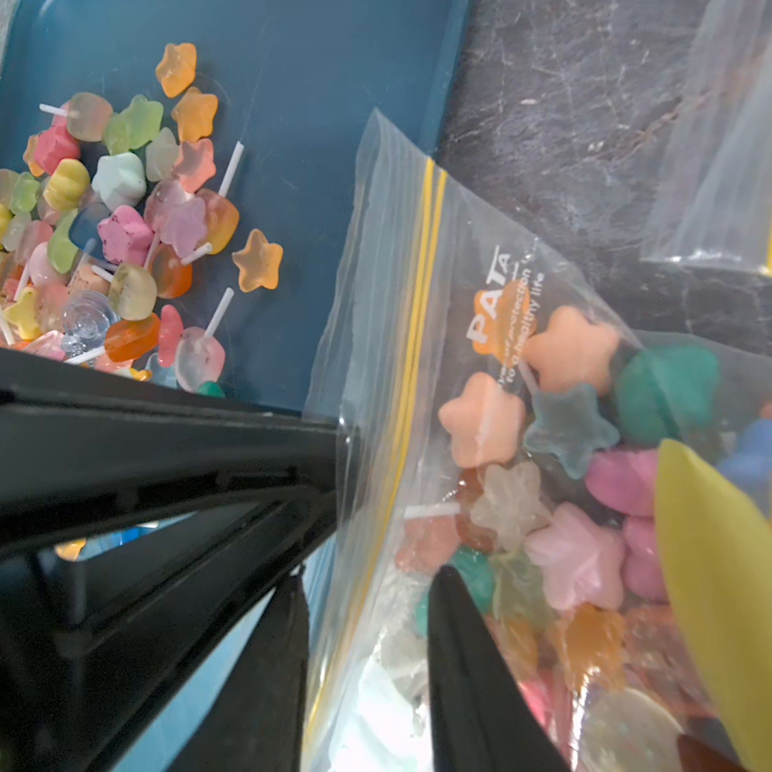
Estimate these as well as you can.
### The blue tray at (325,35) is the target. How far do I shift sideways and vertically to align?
1.5 cm to the left, 10.9 cm up

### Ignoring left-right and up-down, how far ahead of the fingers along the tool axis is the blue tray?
13.9 cm

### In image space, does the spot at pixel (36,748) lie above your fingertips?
no

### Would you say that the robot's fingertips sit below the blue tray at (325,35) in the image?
yes

